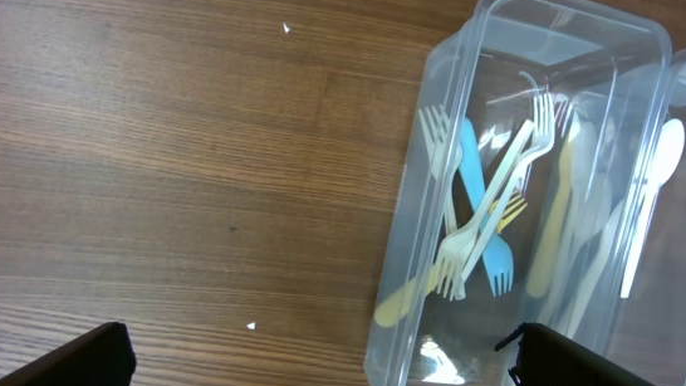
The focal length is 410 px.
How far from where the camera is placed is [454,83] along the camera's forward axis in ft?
0.813

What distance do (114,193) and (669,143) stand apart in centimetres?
46.9

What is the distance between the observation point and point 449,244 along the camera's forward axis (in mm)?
355

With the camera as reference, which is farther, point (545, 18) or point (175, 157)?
point (175, 157)

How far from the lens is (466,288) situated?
0.363m

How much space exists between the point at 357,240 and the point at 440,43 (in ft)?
0.553

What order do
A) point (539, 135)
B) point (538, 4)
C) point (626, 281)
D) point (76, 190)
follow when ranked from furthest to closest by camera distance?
1. point (626, 281)
2. point (539, 135)
3. point (76, 190)
4. point (538, 4)

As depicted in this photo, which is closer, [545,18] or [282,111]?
[545,18]

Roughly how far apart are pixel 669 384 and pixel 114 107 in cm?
57.1

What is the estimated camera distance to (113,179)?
0.991 ft

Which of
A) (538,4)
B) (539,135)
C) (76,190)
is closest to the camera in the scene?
(538,4)

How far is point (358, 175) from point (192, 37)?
0.542 ft

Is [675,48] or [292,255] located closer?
[292,255]

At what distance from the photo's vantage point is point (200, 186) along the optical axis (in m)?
0.314

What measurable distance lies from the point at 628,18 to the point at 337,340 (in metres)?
0.308

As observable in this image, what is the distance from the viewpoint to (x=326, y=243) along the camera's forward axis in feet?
1.105

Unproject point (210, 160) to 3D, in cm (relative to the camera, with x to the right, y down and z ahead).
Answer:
(-10.3, -2.5, 31.3)

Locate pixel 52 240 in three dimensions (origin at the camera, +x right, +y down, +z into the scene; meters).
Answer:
(-0.222, 0.036, 0.299)

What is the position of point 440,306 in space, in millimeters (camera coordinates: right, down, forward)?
(85, 100, 361)

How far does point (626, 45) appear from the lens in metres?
0.270

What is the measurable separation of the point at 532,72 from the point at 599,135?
0.086 meters

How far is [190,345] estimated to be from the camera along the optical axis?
326 mm

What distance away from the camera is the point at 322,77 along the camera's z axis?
0.322 meters
